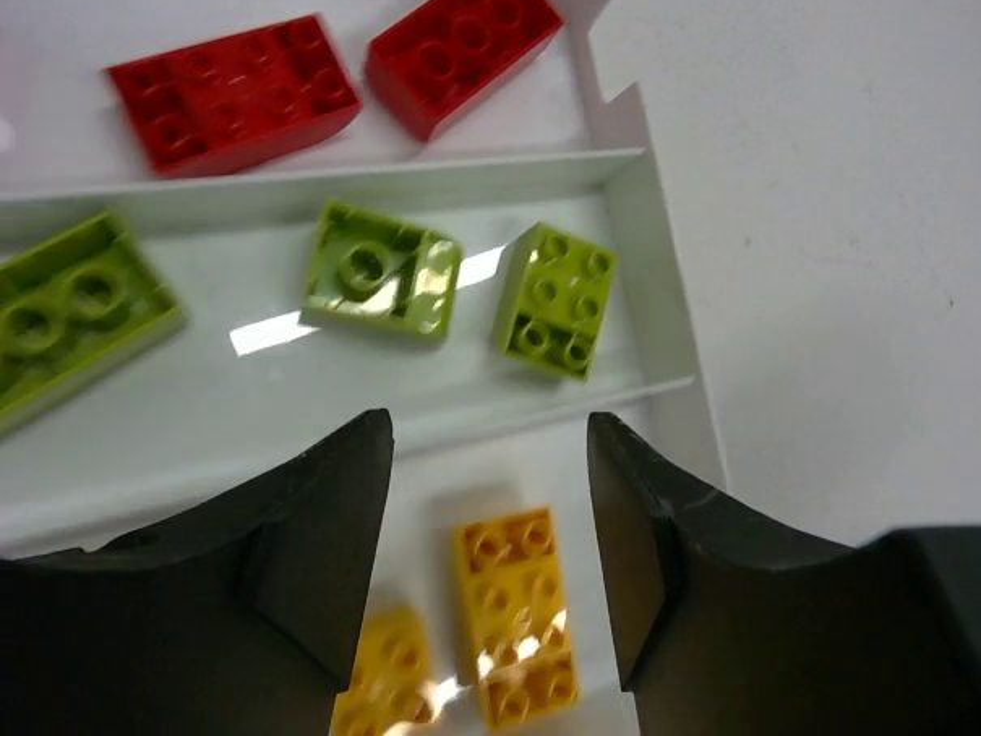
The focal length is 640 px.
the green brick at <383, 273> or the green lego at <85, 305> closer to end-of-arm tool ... the green brick
